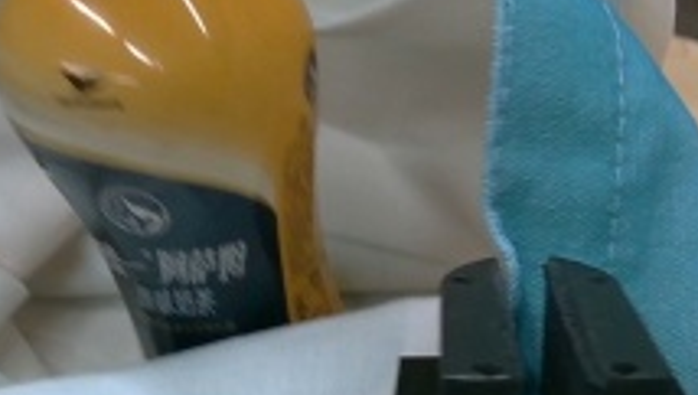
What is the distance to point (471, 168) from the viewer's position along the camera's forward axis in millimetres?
228

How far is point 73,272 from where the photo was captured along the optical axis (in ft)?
0.81

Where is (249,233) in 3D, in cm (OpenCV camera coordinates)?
(-2.0, 0.8, 15.4)

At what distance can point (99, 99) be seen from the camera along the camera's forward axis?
0.423ft

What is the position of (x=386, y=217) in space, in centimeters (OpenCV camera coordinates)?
(1.4, 0.7, 25.2)

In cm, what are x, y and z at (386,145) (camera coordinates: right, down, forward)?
(1.4, -1.7, 24.6)

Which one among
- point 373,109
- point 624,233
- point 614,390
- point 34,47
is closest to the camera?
point 614,390

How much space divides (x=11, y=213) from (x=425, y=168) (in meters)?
0.13

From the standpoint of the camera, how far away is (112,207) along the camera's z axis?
14.6cm

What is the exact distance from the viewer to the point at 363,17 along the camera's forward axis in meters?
0.22

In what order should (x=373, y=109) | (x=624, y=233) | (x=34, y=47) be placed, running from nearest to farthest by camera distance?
(x=624, y=233) < (x=34, y=47) < (x=373, y=109)

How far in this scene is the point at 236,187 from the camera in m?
0.14

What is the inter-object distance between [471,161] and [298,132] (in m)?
0.09

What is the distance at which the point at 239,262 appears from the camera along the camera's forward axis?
0.16m

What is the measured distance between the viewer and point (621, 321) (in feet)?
0.27

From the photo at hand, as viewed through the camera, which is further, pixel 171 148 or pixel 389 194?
pixel 389 194

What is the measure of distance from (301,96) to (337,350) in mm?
55

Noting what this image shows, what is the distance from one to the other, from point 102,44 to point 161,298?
59 millimetres

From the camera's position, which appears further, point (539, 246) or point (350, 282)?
point (350, 282)

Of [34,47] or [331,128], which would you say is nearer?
[34,47]

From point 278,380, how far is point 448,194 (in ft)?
0.35

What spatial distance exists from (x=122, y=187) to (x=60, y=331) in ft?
0.42

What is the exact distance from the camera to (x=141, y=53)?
0.13m
